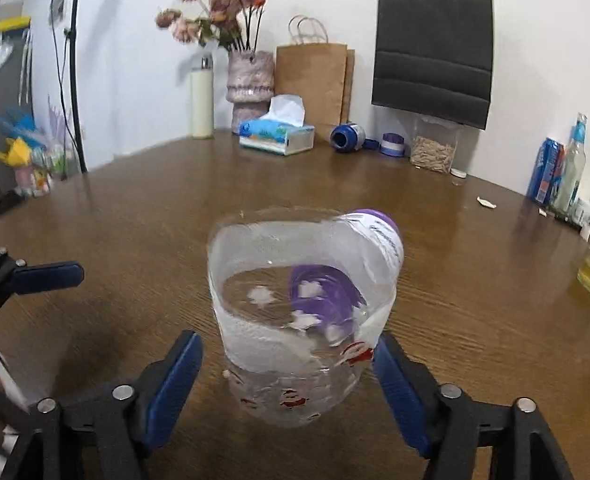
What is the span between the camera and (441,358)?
0.17 metres

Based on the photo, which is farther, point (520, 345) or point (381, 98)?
point (381, 98)

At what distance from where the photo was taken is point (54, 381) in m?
0.12

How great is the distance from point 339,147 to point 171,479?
2.061 feet

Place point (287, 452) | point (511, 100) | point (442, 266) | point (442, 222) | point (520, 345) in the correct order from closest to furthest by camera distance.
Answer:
1. point (287, 452)
2. point (520, 345)
3. point (442, 266)
4. point (442, 222)
5. point (511, 100)

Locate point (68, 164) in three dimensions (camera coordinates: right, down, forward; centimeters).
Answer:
(-144.5, -51.3, 138.2)

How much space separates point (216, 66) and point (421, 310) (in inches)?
35.00

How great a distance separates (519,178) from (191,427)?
0.80m

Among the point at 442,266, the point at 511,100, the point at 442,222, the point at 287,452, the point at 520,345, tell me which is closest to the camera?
the point at 287,452

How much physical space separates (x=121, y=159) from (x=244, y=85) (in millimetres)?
357

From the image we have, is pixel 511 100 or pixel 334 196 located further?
pixel 511 100

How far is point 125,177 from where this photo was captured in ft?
1.45

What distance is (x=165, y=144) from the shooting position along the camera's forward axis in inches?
26.10

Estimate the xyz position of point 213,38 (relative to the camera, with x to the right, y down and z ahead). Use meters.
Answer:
(-0.215, -0.549, 0.618)

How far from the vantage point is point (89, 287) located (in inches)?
7.95

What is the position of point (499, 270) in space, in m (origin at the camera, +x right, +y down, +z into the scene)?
(0.227, 0.030, 0.260)

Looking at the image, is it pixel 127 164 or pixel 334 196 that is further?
pixel 127 164

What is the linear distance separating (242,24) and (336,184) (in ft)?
1.80

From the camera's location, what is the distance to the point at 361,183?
450 mm

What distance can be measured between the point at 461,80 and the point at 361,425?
1.945ft

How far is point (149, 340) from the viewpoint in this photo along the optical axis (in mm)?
166

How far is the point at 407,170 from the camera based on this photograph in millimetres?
555

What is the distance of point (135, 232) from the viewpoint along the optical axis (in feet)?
0.93
